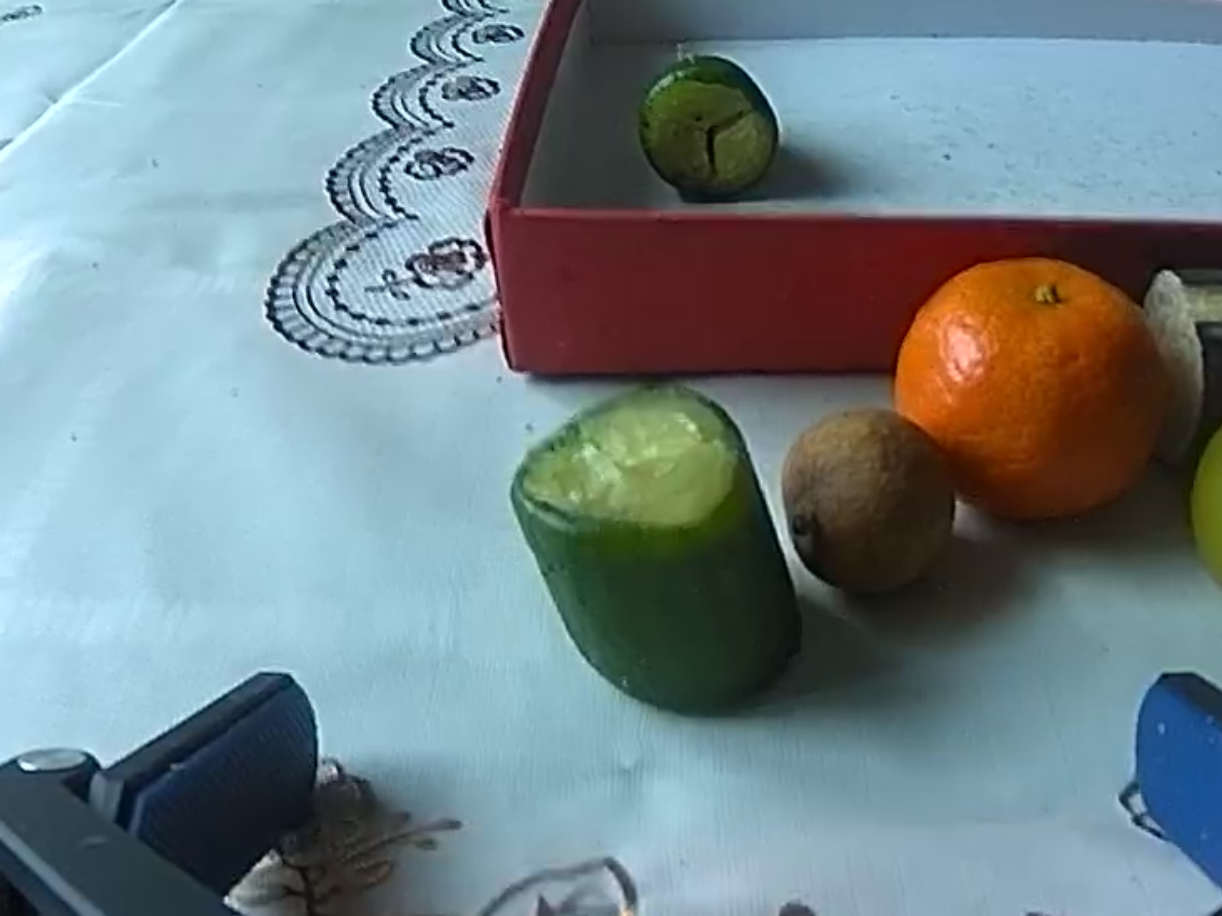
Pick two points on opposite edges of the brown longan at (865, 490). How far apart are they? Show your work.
Actual size ≈ 2.7 cm
Edges: (835, 412), (904, 589)
Size in pixels = √((904 - 835)² + (589 - 412)²) = 190 px
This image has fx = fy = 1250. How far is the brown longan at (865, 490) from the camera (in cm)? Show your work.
Distance from the camera = focal length × actual size / size in pixels = 1250 × 2.7 / 190 = 17.8 cm
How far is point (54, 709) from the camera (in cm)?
15.8
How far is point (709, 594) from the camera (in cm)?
15.3
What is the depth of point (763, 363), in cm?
22.3
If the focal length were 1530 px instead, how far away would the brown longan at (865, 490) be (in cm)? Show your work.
Distance from the camera = focal length × actual size / size in pixels = 1530 × 2.7 / 190 = 21.7 cm
